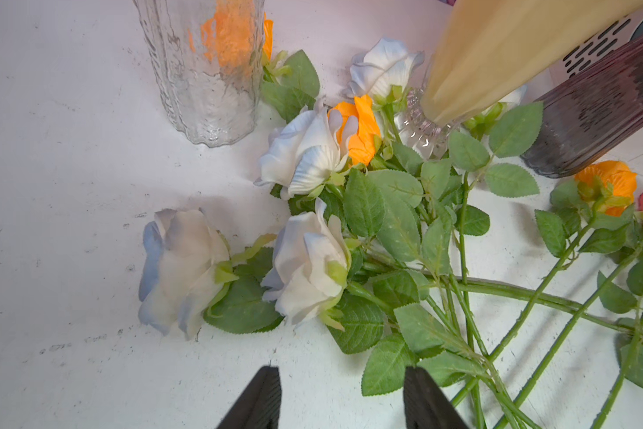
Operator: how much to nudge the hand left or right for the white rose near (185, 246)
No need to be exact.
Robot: Left 9 cm
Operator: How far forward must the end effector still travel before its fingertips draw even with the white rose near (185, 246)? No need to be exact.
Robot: Around 8 cm
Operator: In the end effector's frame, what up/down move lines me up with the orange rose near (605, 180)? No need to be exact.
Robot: Down 4 cm
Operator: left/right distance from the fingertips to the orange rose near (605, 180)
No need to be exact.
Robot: Right 33 cm
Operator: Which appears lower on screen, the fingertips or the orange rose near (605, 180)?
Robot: The fingertips
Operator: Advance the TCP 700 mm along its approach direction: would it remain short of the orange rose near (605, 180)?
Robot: No
